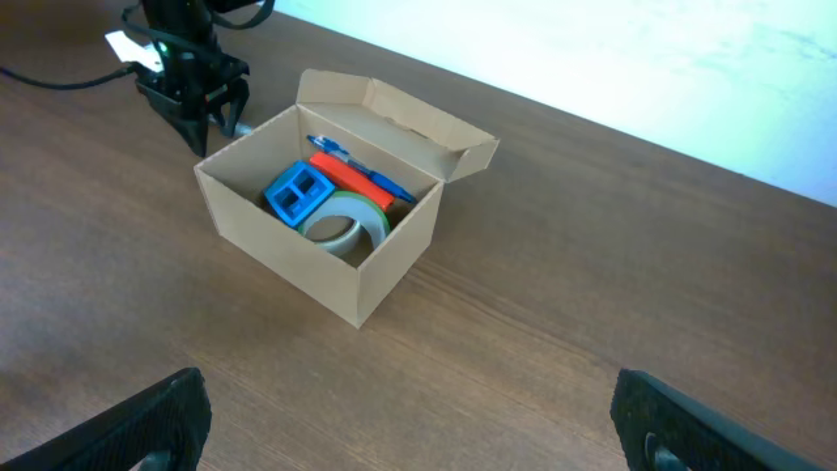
Suppose the white tape roll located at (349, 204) stays put and the gripper edges right from the camera's view. Does the gap between them shrink?
no
With the picture turned half a revolution, where would the white tape roll lie relative to the gripper, left or right?
right
